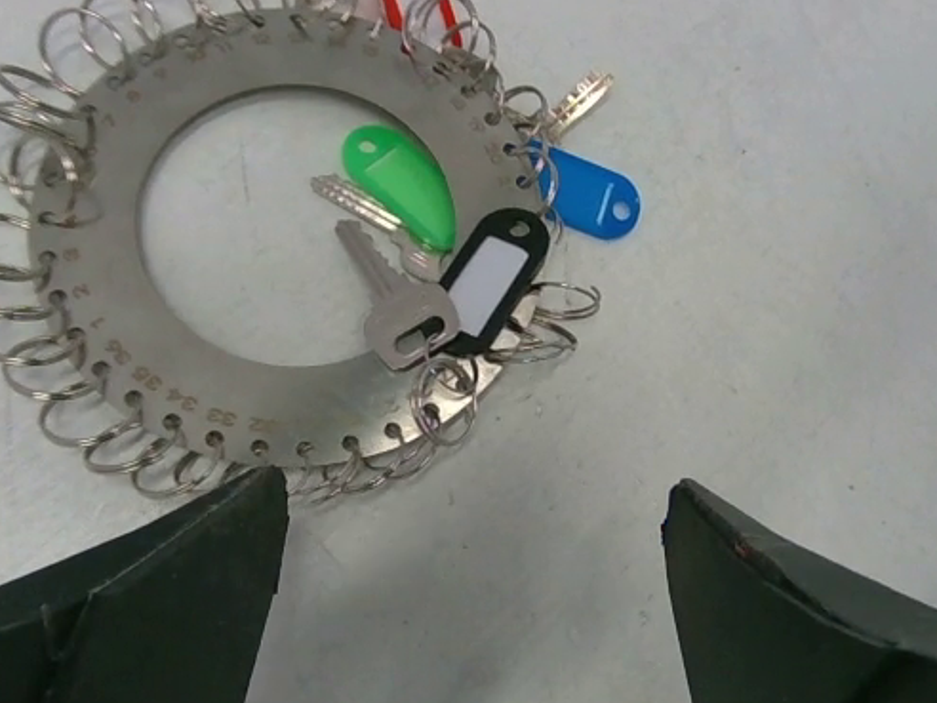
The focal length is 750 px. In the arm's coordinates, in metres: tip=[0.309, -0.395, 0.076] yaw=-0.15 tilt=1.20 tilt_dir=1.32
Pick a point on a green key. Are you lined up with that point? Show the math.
Green key: pixel (389, 166)
Where the gripper would land if lowered vertically: (425, 529)
Gap right in the image ≈ -0.017 m
Gap up in the image ≈ 0.107 m
Image right, in the arm's axes = (cos(yaw), sin(yaw)) = (cos(-0.15), sin(-0.15)) = (0.989, -0.149)
Image up, in the arm's axes = (-sin(yaw), cos(yaw)) = (0.149, 0.989)
Move = gap right × image right + gap up × image up = -0.017 × (0.989, -0.149) + 0.107 × (0.149, 0.989) = (-0.001, 0.108) m
New position = tip + move = (0.309, -0.395) + (-0.001, 0.108) = (0.308, -0.287) m
Length of the move = √((-0.001)² + 0.108²) = 0.108 m
Lined up (within 0.02 m)? 0.108 ≥ 0.02, so no
